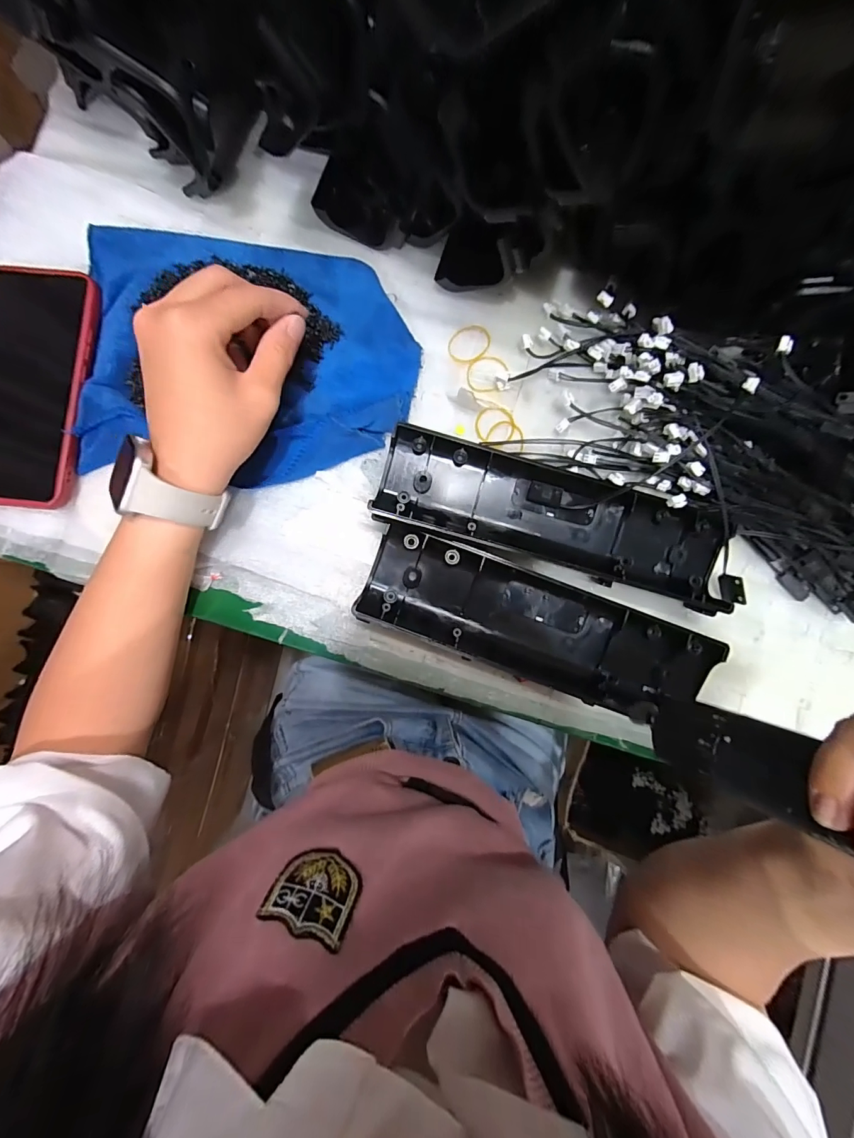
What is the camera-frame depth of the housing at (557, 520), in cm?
29.8
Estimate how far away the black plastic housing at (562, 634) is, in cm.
29.6
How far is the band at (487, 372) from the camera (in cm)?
31.4
